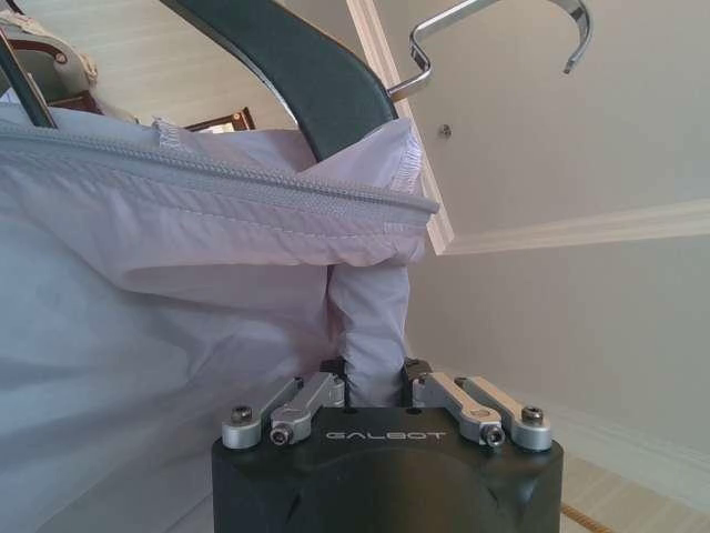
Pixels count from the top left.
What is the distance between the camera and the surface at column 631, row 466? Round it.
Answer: Approx. 190 centimeters.
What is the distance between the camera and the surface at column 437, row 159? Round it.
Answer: Approx. 279 centimeters.
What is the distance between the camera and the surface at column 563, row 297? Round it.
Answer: Approx. 212 centimeters.
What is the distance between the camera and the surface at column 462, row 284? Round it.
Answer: Approx. 286 centimeters.
